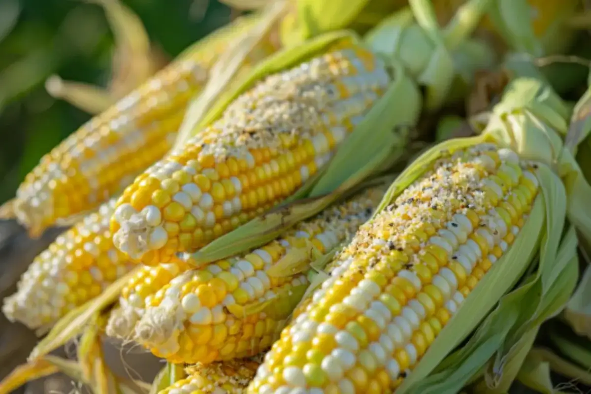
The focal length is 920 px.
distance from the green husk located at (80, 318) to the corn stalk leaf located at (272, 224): 0.11 meters.
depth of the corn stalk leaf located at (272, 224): 0.43 meters.
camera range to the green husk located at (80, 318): 0.45 meters.
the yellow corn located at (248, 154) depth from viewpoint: 0.43 meters.
